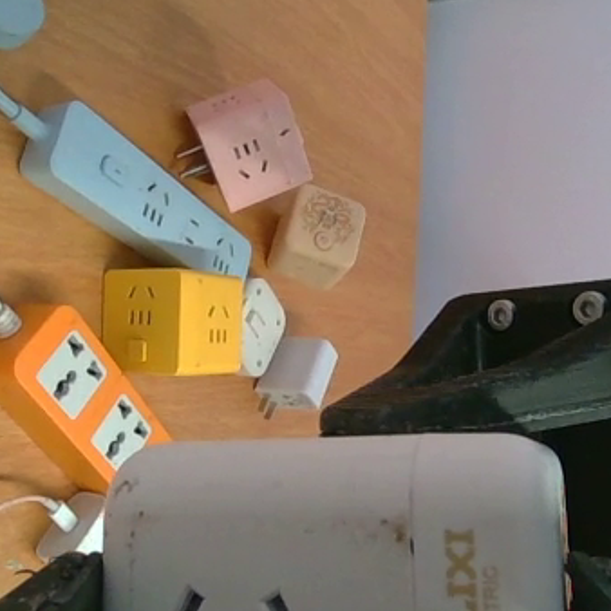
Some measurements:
Once the picture is rotated 180 degrees, which would have the larger top-origin y pixel value, the white cube socket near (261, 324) or the white power strip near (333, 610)? the white cube socket
With pixel rows counted downward from the top edge, which has the smaller row number, the white power strip or the pink adapter? the pink adapter
If the white cube socket were moved to exactly where the white power strip is, would it look bigger in the photo? yes
